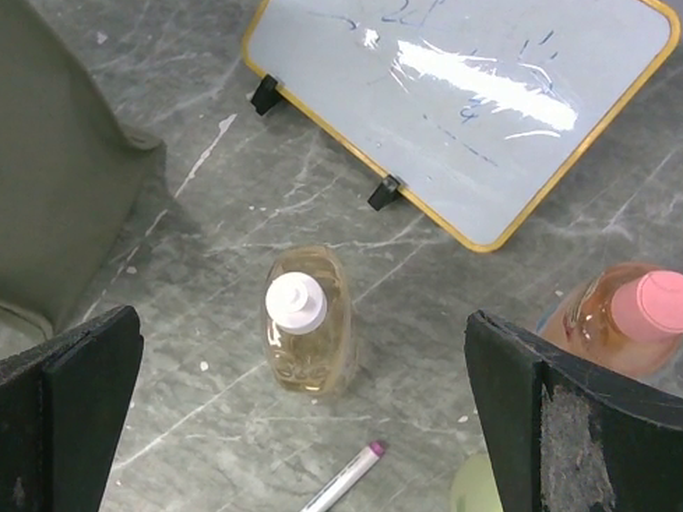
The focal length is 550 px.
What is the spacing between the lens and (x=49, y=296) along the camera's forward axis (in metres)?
0.450

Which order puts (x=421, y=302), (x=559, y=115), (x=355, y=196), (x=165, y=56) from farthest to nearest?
(x=165, y=56) > (x=355, y=196) > (x=421, y=302) > (x=559, y=115)

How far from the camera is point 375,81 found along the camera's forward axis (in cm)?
45.8

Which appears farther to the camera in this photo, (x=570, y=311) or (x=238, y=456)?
(x=238, y=456)

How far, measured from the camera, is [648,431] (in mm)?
72

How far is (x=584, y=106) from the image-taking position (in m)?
0.394

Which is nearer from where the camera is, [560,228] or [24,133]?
[24,133]

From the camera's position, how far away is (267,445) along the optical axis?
17.29 inches

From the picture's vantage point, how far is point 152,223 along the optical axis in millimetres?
500

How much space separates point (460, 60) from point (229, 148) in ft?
0.731

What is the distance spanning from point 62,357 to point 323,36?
427 mm

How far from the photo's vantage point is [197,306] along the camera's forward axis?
1.560 ft

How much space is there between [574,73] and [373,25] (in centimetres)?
16.2

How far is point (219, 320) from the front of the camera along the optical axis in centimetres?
47.1

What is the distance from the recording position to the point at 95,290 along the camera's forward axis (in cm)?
48.6

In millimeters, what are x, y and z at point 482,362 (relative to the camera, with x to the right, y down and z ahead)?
(35, 26, 138)

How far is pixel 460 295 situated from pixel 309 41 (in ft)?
0.837

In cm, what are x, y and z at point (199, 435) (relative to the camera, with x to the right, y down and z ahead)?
(-11.7, 14.7, 44.5)

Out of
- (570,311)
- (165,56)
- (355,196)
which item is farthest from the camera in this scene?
(165,56)

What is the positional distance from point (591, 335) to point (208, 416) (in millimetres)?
301

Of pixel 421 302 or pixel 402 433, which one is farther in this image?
pixel 421 302

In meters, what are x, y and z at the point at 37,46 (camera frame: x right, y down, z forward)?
(-0.197, -0.135, 0.344)

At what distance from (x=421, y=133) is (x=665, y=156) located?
0.219 m
